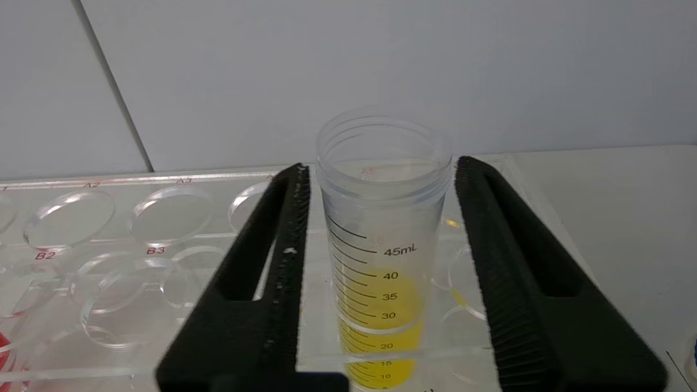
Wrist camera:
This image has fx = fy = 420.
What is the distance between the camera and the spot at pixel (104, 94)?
24.8 cm
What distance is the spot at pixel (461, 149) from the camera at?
28.9 cm
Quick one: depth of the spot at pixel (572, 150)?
29.3 cm
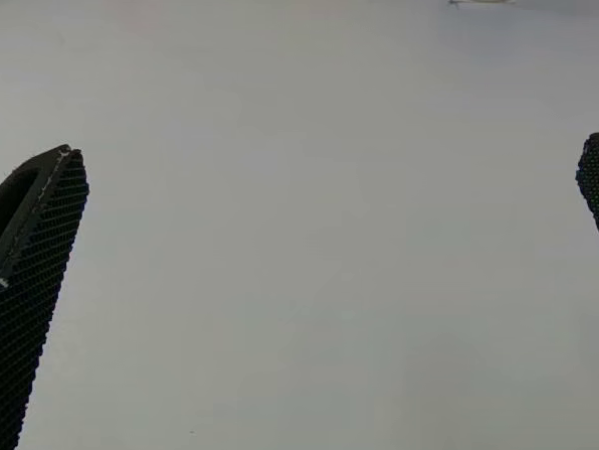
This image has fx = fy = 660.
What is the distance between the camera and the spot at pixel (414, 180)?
34.3 cm
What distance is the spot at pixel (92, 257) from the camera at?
29.8 cm
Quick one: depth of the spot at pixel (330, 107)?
39.5 cm
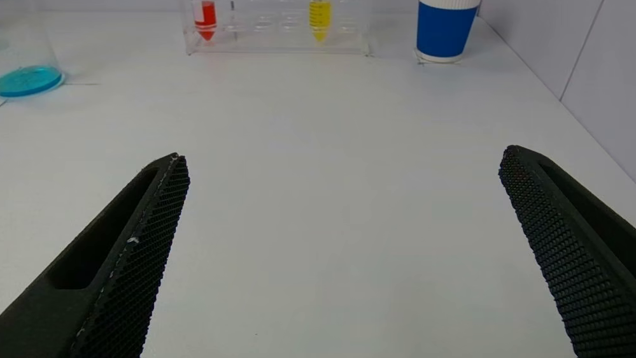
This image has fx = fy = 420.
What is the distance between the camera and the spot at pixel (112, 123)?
40.4 cm
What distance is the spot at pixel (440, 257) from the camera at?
27.6 cm
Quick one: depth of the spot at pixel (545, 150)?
37.6 cm
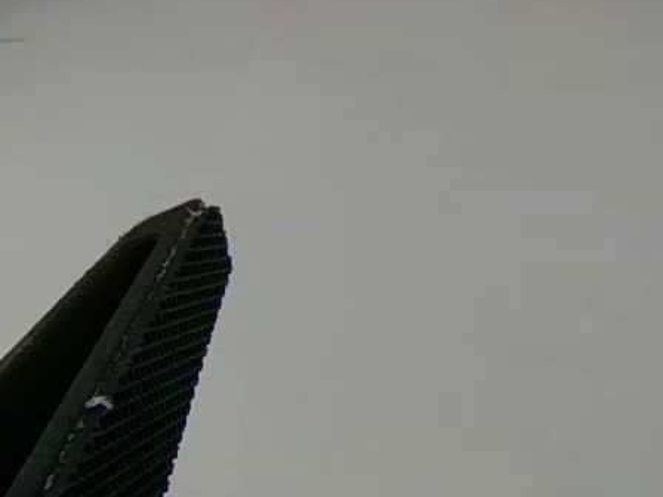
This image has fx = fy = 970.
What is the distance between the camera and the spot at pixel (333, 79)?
45.1 cm
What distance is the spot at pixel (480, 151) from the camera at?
39.1 cm
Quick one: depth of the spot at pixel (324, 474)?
27.0 cm
